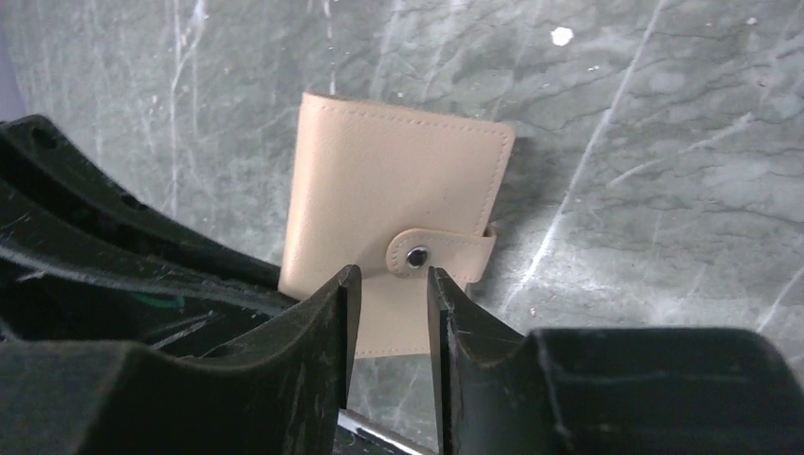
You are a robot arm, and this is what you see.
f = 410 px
### whats the distance to the tan card holder near column 400, row 168 from the gripper fingers
Report lengths in cm.
4 centimetres

